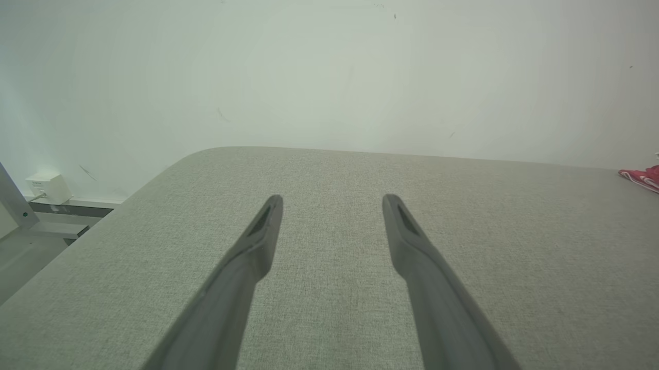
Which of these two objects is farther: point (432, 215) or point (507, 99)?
point (507, 99)

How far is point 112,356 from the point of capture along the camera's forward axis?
175 mm

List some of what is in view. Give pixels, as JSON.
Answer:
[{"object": "white box", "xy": [49, 187]}]

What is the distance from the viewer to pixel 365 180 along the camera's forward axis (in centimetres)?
37.7

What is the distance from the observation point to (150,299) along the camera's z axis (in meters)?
0.215

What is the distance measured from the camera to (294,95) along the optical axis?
604 millimetres

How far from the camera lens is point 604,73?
54.3cm

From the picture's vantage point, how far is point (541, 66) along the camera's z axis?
1.791 ft

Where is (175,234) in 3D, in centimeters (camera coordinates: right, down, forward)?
(-17.7, 4.4, 28.2)

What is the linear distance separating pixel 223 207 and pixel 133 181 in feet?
2.106

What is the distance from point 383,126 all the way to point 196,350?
63.8cm

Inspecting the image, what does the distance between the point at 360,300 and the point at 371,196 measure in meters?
0.156

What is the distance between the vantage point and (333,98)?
1.981ft

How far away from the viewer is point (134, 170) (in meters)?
0.732

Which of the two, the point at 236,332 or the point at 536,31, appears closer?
the point at 236,332

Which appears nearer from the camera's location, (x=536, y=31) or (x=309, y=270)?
(x=309, y=270)

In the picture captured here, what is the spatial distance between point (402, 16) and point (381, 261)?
1.733ft

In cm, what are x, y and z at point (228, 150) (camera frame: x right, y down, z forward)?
(-20.6, -9.3, 50.5)
